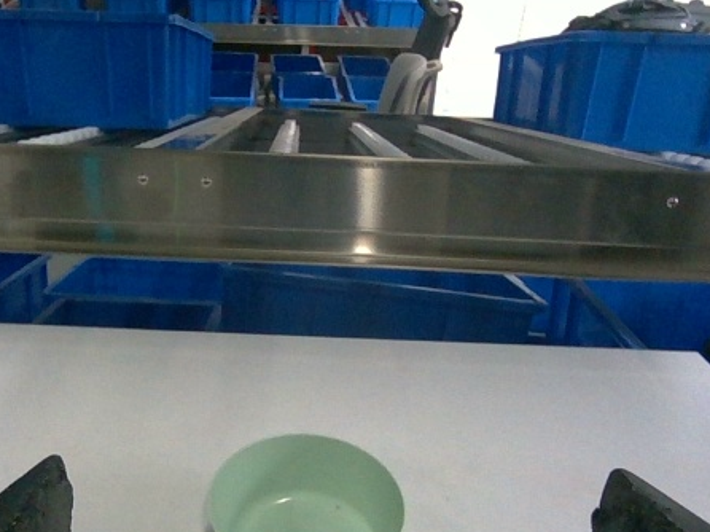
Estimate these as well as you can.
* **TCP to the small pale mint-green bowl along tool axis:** 10 inches.
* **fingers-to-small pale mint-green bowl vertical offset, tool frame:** Down by 10 inches.
